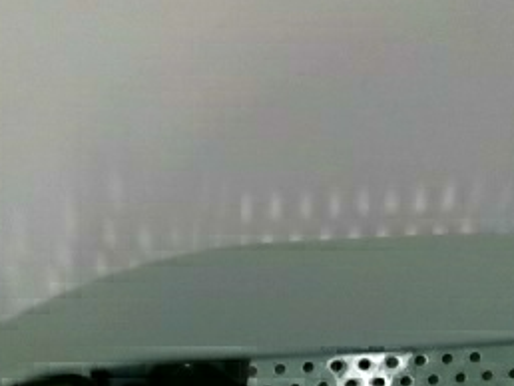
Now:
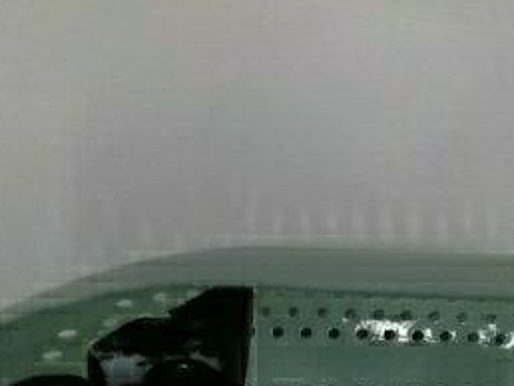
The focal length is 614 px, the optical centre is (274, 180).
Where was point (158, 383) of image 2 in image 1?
on the gripper
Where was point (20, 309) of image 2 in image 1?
out of view
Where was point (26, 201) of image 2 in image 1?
out of view
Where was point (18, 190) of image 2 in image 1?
out of view
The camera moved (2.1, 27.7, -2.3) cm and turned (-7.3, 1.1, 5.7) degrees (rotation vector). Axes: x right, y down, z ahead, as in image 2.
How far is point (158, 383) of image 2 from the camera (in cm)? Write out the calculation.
In image 1: it moves with the camera, so can't triangulate
Estimated depth ~ 9.9 cm
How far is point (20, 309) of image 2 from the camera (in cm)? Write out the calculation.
In image 1: out of view, so can't triangulate
Estimated depth ~ 19.7 cm
